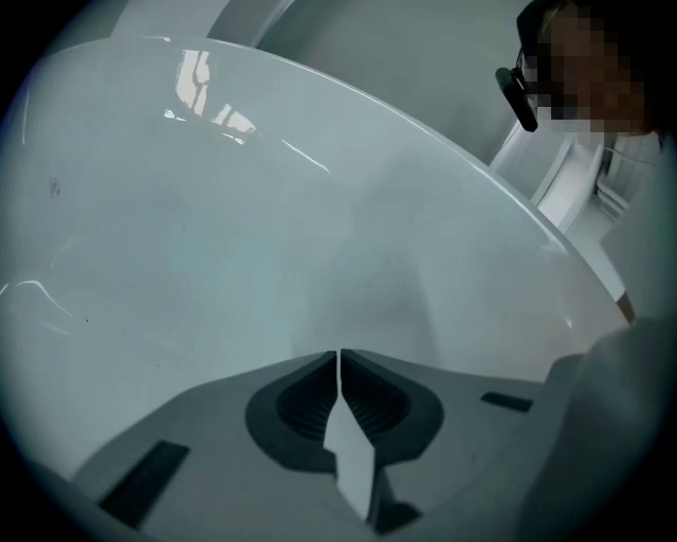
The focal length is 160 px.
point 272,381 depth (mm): 64
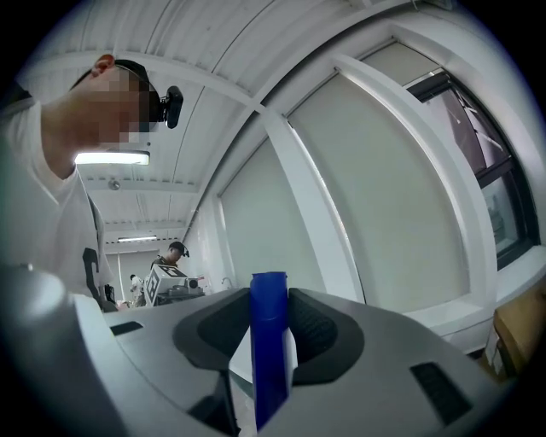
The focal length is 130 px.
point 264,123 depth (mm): 1254
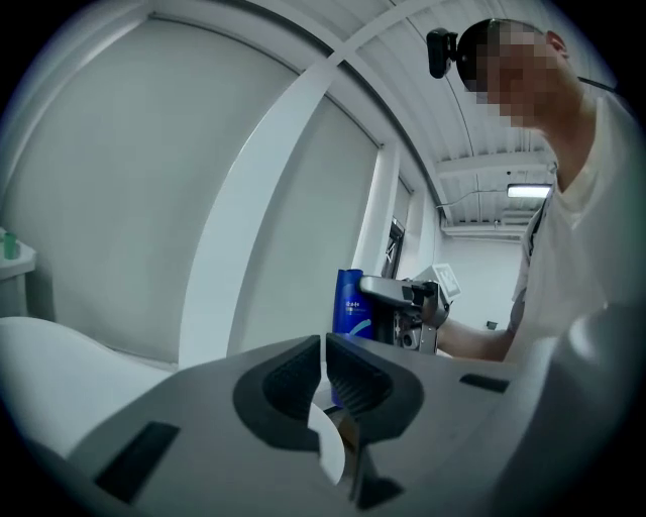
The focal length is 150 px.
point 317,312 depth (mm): 1016
